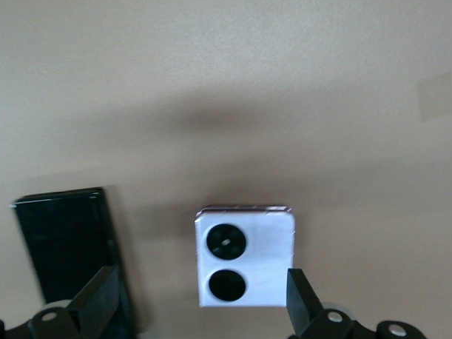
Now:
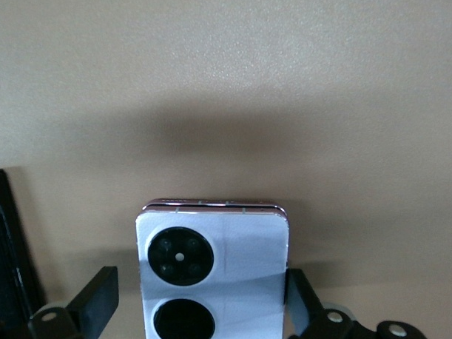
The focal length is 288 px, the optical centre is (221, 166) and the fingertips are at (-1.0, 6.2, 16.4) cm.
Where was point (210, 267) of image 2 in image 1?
[245, 248]
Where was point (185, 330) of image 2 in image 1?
[227, 289]
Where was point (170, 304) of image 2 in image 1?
[218, 272]
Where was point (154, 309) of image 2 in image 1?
[208, 275]
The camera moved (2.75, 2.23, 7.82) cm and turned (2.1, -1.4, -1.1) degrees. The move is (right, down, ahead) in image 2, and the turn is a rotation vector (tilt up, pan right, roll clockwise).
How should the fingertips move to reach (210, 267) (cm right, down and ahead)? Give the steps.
Match in image 1: (245, 248)
Lens distortion: small
Corrected for the turn = (245, 248) rotated by (-2.1, 1.4, 1.1) degrees = (251, 260)
Parallax in x = 251 - 210 = 41 px
Pixels from centre = 251 - 221 = 30 px
Depth = (focal length × move right - pixels from centre × move ahead) / parallax = (288 × 2.75 - 30 × 7.82) / 41 = (792 - 234.6) / 41 = 557.4 / 41 = 13.6 cm
Right of the camera = (x - centre x) × depth / focal length = (210 - 221) × 13.6 / 288 = -0.5 cm
Down from the camera = (y - centre y) × depth / focal length = (267 - 166) × 13.6 / 288 = 4.8 cm
From the fingertips = (right, down, depth) - fingertips = (-0.5, 4.8, 13.6) - (-1.0, 6.2, 16.4) = (0.5, -1.4, -2.8) cm
Is that point where the fingertips would close? maybe
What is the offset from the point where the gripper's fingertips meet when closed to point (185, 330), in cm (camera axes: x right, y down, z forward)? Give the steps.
Match in image 1: (227, 289)
Lens distortion: small
Corrected for the turn = (227, 289) rotated by (-2.1, 1.4, 1.1) degrees = (232, 302)
Parallax in x = 232 - 185 = 47 px
Pixels from centre = 232 - 221 = 11 px
Depth = (focal length × move right - pixels from centre × move ahead) / parallax = (288 × 2.75 - 11 × 7.82) / 47 = (792 - 86.02) / 47 = 705.98 / 47 = 15.0 cm
Right of the camera ≈ -1.9 cm
Down from the camera ≈ 8.7 cm
From the fingertips = (right, down, depth) - fingertips = (-1.9, 8.7, 15.0) - (-1.0, 6.2, 16.4) = (-0.9, 2.5, -1.4) cm
Is that point where the fingertips would close? no
